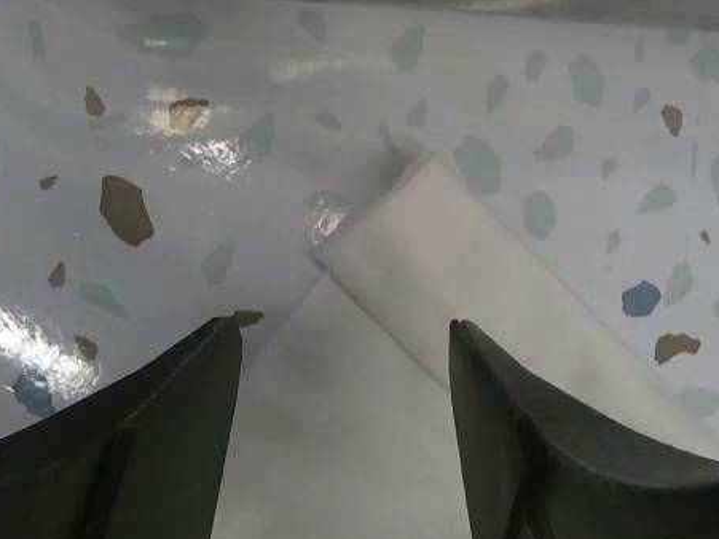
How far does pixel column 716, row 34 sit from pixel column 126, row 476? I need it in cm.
23.8 centimeters
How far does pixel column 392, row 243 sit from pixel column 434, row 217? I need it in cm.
1.6 centimeters
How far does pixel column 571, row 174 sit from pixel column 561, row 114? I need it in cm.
2.1 centimeters
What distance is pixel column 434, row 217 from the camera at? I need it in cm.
19.7 centimeters
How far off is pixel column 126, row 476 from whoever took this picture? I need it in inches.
3.2 inches
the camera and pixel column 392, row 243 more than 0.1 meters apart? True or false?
True
